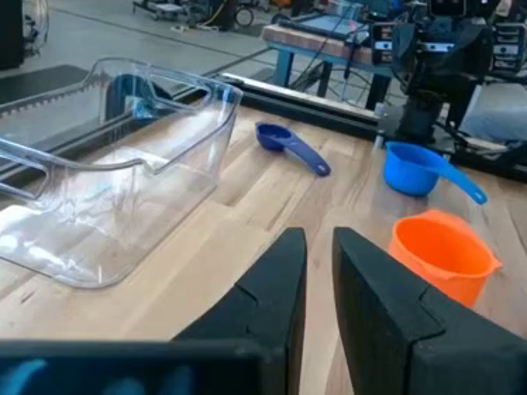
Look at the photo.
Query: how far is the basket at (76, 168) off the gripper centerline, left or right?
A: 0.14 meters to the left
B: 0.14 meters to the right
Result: A
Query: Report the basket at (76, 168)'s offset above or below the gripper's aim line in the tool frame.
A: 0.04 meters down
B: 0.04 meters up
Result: A
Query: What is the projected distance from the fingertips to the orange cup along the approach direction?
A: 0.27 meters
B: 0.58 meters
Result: A
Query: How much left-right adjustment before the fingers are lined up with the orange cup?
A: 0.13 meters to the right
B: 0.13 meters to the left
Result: A
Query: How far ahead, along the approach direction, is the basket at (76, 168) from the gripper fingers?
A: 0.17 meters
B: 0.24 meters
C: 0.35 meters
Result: A
